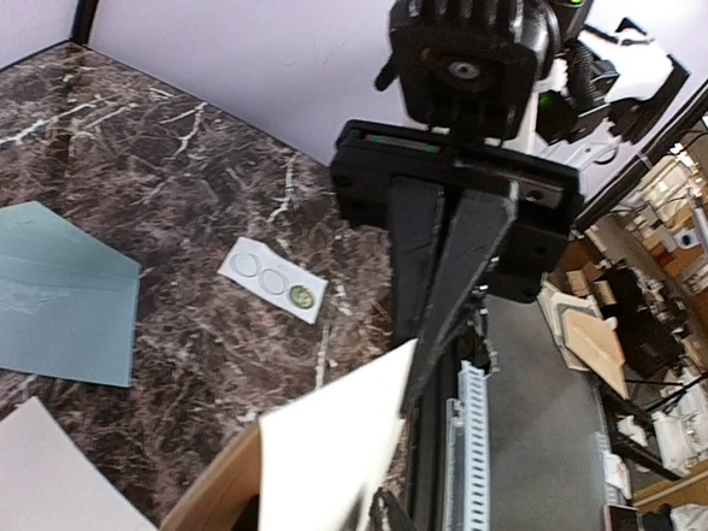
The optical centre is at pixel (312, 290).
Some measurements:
Q1. Give the small yellow-green round sticker's location relative to the fingertip point as (x, y, z) in m; axes follow the camera with x right, y down, z forward.
A1. (-0.013, -0.046, 0.368)

Q2. How far and in which direction is the envelope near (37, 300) from the gripper's fingertips? Give it as x, y, z in m using camera axes x right, y down, z forward.
A2. (-0.239, -0.046, 0.210)

